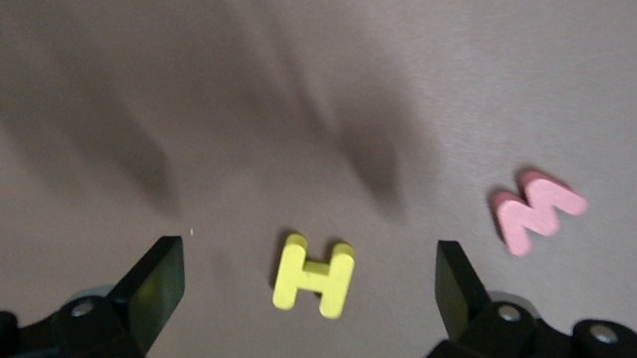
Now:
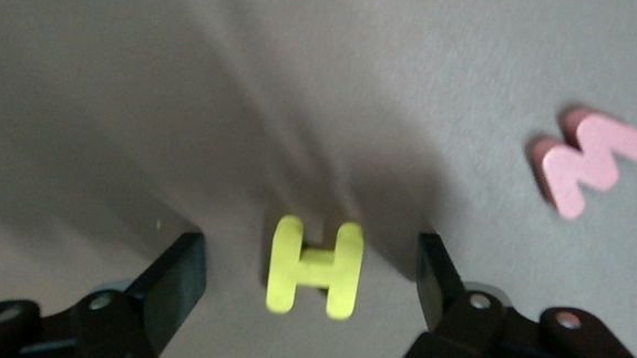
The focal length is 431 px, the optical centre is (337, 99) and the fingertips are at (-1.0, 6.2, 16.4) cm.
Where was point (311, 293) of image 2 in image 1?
[308, 296]
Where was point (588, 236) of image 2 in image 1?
[532, 271]
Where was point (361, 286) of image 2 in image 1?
[349, 294]
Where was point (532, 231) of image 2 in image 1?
[487, 262]
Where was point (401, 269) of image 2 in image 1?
[382, 285]
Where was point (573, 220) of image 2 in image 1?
[520, 257]
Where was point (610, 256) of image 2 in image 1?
[548, 287]
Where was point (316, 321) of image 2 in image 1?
[311, 318]
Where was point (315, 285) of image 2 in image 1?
[312, 290]
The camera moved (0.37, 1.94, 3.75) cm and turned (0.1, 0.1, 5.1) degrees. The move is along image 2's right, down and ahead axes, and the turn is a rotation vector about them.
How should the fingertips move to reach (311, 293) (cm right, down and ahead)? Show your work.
In image 1: (308, 296)
Lens distortion: small
Corrected for the turn = (308, 296) rotated by (-0.1, -0.1, -5.1) degrees = (325, 299)
Shift in x = 325 - 311 = 14 px
Pixels from centre = 325 - 337 = -12 px
Depth = (focal length · move right - pixels from centre · move ahead) / shift = (431 · 0.37 - (-12) · 3.75) / 14 = (159.47 - (-45)) / 14 = 204.47 / 14 = 14.6 cm
Right of the camera = (x - centre x) · depth / focal length = (311 - 337) · 14.6 / 431 = -0.9 cm
Down from the camera = (y - centre y) · depth / focal length = (293 - 99) · 14.6 / 431 = 6.6 cm
Offset = (right, down, depth) - fingertips = (-0.9, 6.6, 14.6) - (-1.0, 6.2, 16.4) = (0.1, 0.4, -1.8) cm
If I closed now, would that point be between the fingertips? yes
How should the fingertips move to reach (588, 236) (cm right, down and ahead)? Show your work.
In image 1: (532, 271)
Lens distortion: small
Corrected for the turn = (532, 271) rotated by (-0.1, -0.1, -5.1) degrees = (546, 254)
Shift in x = 546 - 588 = -42 px
Pixels from centre = 546 - 337 = 209 px
Depth = (focal length · move right - pixels from centre · move ahead) / shift = (431 · 0.37 - 209 · 3.75) / (-42) = (159.47 - 783.75) / (-42) = -624.28 / (-42) = 14.9 cm
Right of the camera = (x - centre x) · depth / focal length = (588 - 337) · 14.9 / 431 = 8.7 cm
Down from the camera = (y - centre y) · depth / focal length = (236 - 99) · 14.9 / 431 = 4.7 cm
Offset = (right, down, depth) - fingertips = (8.7, 4.7, 14.9) - (-1.0, 6.2, 16.4) = (9.7, -1.5, -1.5) cm
If I closed now, would that point be between the fingertips? no
